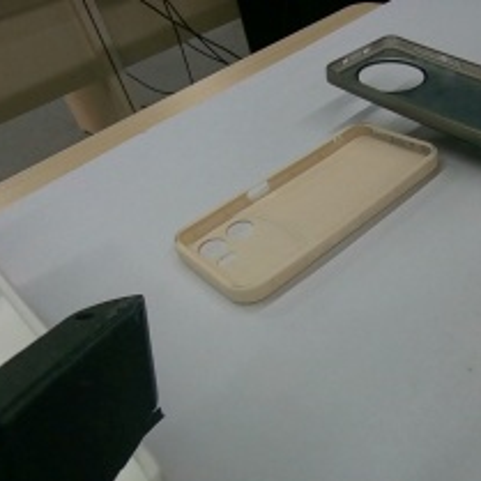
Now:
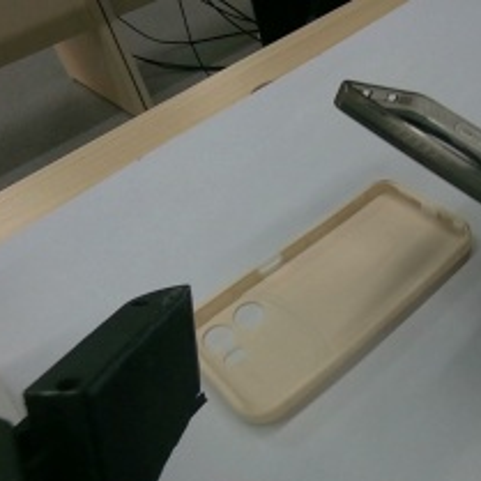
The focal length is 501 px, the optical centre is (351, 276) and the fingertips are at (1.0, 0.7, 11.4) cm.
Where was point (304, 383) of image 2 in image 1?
[288, 266]
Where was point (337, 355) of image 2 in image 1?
[317, 245]
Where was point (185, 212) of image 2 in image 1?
[182, 163]
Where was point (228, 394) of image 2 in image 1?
[220, 280]
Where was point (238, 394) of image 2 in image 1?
[229, 281]
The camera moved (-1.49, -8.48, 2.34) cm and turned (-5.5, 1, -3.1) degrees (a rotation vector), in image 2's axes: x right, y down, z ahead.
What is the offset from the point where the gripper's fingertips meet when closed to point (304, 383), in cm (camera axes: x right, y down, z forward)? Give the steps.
Same point in image 1: (288, 266)
Lens distortion: small
Corrected for the turn = (288, 266) rotated by (5.5, -1, 3.1) degrees = (281, 214)
Shift in y = 214 - 383 = -169 px
Pixels from centre = 214 - 276 = -62 px
Depth = (focal length * move down - pixels from centre * move ahead) / shift = (501 * (-8.48) - (-62) * 2.34) / (-169) = (-4248.48 - (-145.08)) / (-169) = -4103.4 / (-169) = 24.3 cm
Right of the camera = (x - centre x) * depth / focal length = (304 - 351) * 24.3 / 501 = -2.3 cm
Down from the camera = (y - centre y) * depth / focal length = (383 - 276) * 24.3 / 501 = 5.2 cm
Offset = (right, down, depth) - fingertips = (-2.3, 5.2, 24.3) - (1.0, 0.7, 11.4) = (-3.3, 4.5, 12.9) cm
Between the fingers? no
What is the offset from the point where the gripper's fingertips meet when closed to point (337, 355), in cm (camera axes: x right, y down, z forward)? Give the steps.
Same point in image 1: (317, 245)
Lens distortion: small
Corrected for the turn = (317, 245) rotated by (5.5, -1, 3.1) degrees = (311, 194)
Shift in y = 194 - 355 = -161 px
Pixels from centre = 194 - 276 = -82 px
Depth = (focal length * move down - pixels from centre * move ahead) / shift = (501 * (-8.48) - (-82) * 2.34) / (-161) = (-4248.48 - (-191.88)) / (-161) = -4056.6 / (-161) = 25.2 cm
Right of the camera = (x - centre x) * depth / focal length = (337 - 351) * 25.2 / 501 = -0.7 cm
Down from the camera = (y - centre y) * depth / focal length = (355 - 276) * 25.2 / 501 = 4.0 cm
Offset = (right, down, depth) - fingertips = (-0.7, 4.0, 25.2) - (1.0, 0.7, 11.4) = (-1.7, 3.3, 13.8) cm
Between the fingers? no
